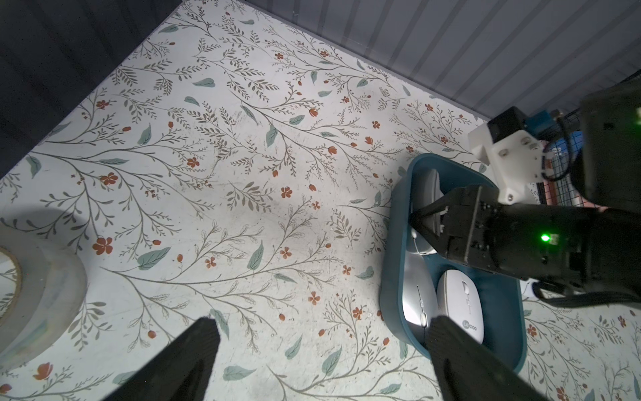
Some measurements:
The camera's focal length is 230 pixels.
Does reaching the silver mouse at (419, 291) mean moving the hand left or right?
Right.

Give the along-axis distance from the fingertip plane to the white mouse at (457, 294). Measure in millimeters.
About 148 mm.

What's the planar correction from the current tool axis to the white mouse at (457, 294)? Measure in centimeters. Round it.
18 cm right, then 15 cm down.

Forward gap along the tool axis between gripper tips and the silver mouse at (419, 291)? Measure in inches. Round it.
About 6 in.

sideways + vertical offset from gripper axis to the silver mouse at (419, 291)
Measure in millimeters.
124 mm right, then 135 mm down.

